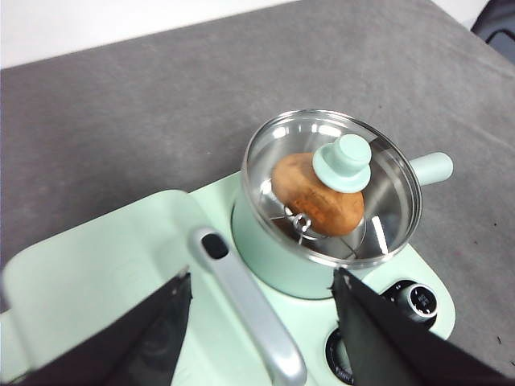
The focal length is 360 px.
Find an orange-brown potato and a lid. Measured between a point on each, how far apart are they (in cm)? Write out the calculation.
Orange-brown potato: pixel (335, 212), depth ~ 30.4 cm
Lid: pixel (319, 132), depth ~ 36.1 cm
Offset across the image ~ 7.7 cm
Depth offset = 36.1 - 30.4 = 5.7 cm
Distance = sqrt(offset across the image**2 + depth offset**2) = sqrt(7.7**2 + 5.7**2) = 9.6 cm
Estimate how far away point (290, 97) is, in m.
0.574
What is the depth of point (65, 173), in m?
0.428
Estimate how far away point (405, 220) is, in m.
0.316
